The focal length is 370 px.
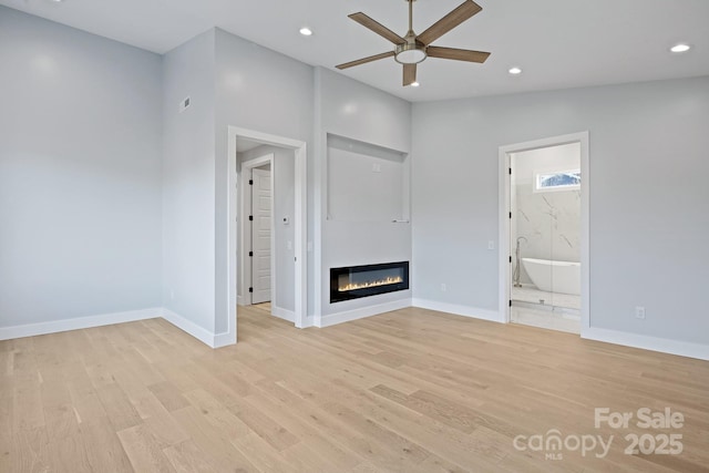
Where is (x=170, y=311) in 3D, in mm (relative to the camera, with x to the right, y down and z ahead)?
(-2505, 1023, 4992)

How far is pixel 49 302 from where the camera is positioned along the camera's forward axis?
14.3 ft

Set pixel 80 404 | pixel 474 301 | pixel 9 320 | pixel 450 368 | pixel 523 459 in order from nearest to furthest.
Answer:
pixel 523 459 < pixel 80 404 < pixel 450 368 < pixel 9 320 < pixel 474 301

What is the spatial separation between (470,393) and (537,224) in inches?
217

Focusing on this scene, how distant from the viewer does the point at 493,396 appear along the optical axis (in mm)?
2846

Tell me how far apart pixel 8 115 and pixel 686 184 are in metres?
7.28

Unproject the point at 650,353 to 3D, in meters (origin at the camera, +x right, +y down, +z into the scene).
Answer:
(3.09, 1.22, 3.83)

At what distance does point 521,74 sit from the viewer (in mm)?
4289

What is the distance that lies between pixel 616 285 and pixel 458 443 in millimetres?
3140

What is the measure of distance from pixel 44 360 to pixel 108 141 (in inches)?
108

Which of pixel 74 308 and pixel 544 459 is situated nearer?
pixel 544 459

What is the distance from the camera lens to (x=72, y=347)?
3.89 meters

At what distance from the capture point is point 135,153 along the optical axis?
16.4 feet

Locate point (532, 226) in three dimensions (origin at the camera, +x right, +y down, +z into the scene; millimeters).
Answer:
(3565, -200, 7371)

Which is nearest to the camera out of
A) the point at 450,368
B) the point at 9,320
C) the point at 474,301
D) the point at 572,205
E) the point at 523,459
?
the point at 523,459

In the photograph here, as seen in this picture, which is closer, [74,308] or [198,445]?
[198,445]

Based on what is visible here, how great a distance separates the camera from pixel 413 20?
3.39 meters

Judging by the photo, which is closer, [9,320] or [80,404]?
[80,404]

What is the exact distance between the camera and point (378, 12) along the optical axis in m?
3.35

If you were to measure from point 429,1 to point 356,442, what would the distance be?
3384mm

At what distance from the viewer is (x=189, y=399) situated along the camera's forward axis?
2758mm

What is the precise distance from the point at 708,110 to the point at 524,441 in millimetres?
3808

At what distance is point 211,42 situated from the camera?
4004 millimetres
